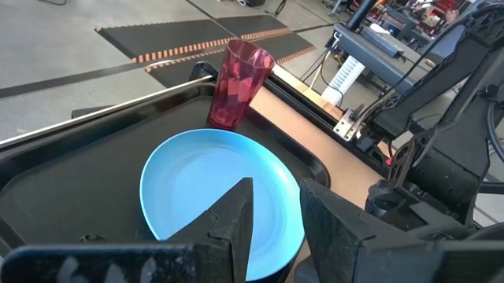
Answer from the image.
To separate the cup from the gripper, is it good advice to move the cup toward the camera image's right?
No
If someone wants to set a spoon beside the cup on the same side as the gripper, which side, left or right, in the camera's view should they use?
Right
